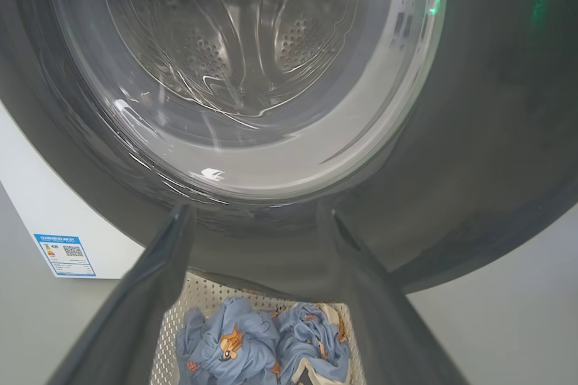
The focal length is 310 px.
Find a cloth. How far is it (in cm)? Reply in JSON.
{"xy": [227, 343], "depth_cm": 37.3}
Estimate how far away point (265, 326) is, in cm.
41.5
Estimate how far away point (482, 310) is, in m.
0.562
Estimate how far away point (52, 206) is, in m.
0.412
